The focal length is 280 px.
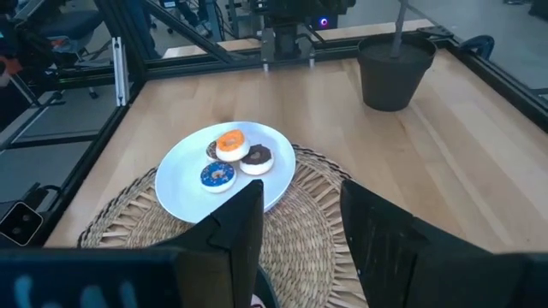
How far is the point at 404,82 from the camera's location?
43.1 cm

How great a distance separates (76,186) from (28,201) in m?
0.07

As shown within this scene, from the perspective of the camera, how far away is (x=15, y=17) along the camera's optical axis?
62.6 centimetres

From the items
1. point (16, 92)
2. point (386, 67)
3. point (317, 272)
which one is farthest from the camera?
point (16, 92)

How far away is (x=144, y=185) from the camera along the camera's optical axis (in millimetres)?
414

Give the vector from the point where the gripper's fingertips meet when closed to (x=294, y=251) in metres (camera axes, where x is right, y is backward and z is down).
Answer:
(0.013, -0.202, 0.089)

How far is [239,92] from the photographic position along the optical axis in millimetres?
594

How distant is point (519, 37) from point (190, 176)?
3.44 m

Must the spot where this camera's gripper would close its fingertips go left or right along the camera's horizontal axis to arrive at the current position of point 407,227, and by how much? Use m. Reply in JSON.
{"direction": "right", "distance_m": 0.023}

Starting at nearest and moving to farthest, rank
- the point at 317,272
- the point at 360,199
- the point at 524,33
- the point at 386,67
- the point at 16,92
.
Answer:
the point at 360,199 → the point at 317,272 → the point at 386,67 → the point at 16,92 → the point at 524,33

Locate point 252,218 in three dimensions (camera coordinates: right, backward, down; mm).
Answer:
(-7, -84, 19)

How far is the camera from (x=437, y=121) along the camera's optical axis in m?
0.46

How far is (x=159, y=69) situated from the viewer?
69.0cm

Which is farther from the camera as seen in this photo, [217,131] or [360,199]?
[217,131]

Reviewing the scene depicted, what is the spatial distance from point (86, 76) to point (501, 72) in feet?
3.03

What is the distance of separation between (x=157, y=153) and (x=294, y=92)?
0.29 m

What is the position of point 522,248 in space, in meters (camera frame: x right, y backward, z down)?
(0.263, -0.292, 0.099)

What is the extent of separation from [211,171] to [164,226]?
0.09 metres

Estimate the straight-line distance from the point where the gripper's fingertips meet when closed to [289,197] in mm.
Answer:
262

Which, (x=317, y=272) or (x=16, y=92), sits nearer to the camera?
(x=317, y=272)

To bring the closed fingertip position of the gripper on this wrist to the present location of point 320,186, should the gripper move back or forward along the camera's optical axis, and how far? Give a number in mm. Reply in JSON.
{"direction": "forward", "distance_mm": 268}

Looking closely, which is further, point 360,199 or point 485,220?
point 485,220

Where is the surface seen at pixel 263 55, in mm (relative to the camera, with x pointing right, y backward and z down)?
(-26, -659, -236)

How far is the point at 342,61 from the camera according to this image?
25.56 inches

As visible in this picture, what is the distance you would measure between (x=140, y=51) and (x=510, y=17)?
3804 mm

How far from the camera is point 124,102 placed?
1.996ft

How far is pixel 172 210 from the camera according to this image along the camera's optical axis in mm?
346
